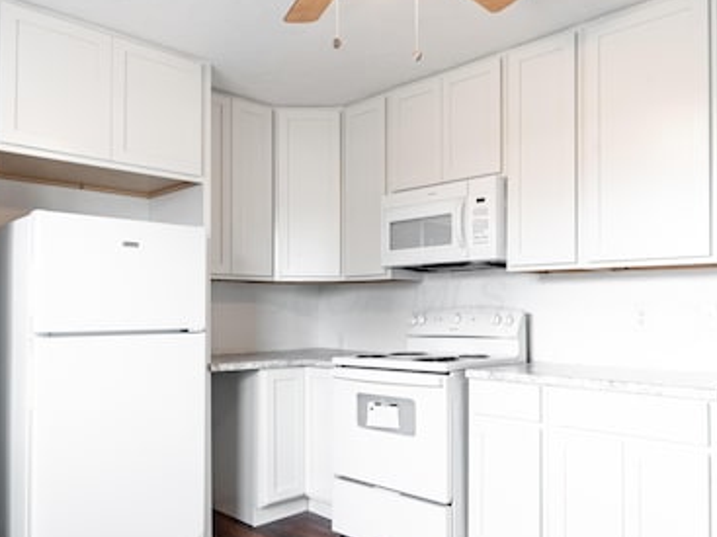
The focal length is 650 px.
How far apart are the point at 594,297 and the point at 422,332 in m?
1.01

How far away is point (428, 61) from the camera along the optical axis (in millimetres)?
3265

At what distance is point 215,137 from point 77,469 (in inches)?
75.0

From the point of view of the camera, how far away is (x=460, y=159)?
3266 mm

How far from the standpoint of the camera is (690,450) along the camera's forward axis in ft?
6.87

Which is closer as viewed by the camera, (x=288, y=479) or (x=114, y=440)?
(x=114, y=440)

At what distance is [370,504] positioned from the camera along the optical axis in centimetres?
305

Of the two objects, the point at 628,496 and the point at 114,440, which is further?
the point at 114,440

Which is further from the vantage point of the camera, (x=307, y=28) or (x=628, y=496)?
(x=307, y=28)

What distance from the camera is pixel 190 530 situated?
289cm

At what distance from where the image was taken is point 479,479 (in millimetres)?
2707

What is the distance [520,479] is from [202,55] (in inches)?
95.1

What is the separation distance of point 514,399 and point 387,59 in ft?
5.76

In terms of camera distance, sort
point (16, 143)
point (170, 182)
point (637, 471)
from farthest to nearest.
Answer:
point (170, 182), point (16, 143), point (637, 471)

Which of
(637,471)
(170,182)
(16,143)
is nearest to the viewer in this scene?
(637,471)

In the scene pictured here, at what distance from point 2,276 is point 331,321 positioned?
2099 mm

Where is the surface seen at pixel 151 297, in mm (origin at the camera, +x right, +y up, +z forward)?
(-871, -127, 2780)

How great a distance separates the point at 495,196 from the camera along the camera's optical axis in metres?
3.05

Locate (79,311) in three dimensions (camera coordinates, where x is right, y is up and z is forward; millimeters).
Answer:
(-1083, -170, 2568)

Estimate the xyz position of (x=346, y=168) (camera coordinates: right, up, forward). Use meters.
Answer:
(-0.06, 0.59, 3.91)

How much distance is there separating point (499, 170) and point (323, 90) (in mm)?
1185

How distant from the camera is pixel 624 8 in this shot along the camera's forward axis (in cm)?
267

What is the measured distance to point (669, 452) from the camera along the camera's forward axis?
7.02 ft
